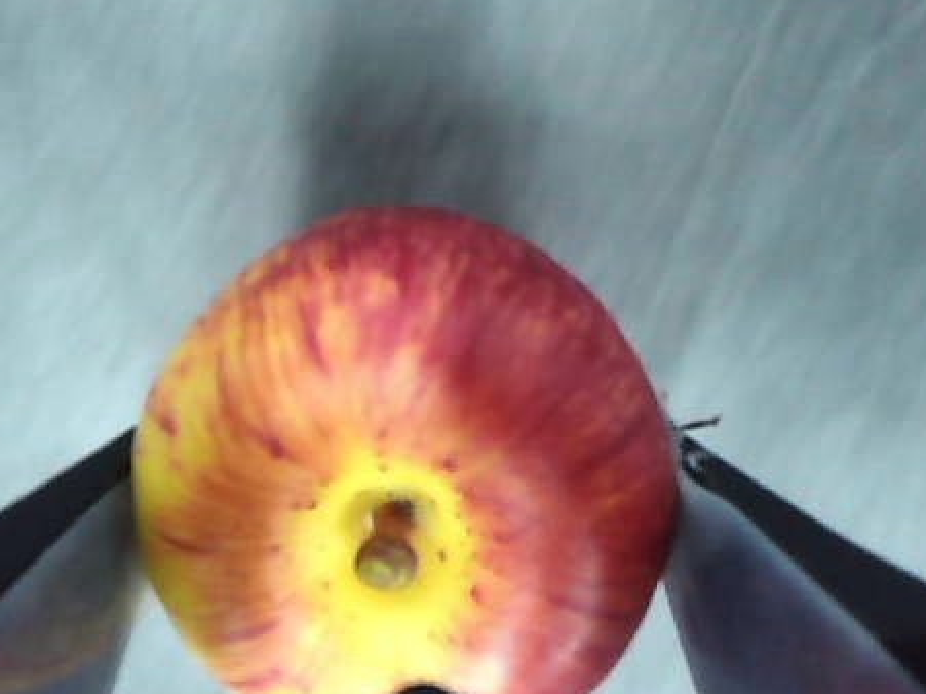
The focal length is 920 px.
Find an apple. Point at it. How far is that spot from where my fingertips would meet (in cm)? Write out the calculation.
Where the fingertips would meet: pixel (409, 449), depth ~ 13.4 cm
Apple: pixel (405, 477), depth ~ 9.7 cm
Ahead = object depth - fingertip depth = 9.7 - 13.4 = -3.7 cm
Right of the fingertips ~ 0.0 cm
Down from the fingertips ~ -0.4 cm
Distance = sqrt(ahead**2 + right**2 + down**2) = sqrt((-3.7)**2 + 0.0**2 + (-0.4)**2) = 3.7 cm
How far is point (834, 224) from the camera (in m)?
0.163
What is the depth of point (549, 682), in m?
0.101
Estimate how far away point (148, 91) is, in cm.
16.9
